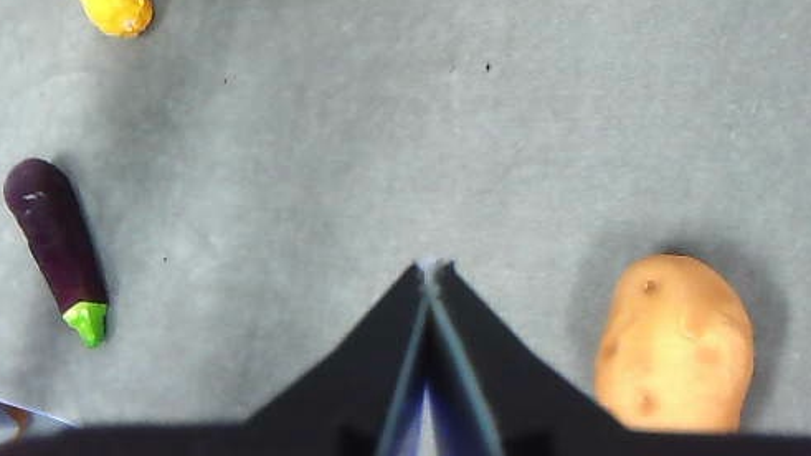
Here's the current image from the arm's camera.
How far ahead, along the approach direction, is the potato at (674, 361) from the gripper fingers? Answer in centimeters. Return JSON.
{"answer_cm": 14.0}
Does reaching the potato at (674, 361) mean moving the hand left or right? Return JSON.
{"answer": "right"}
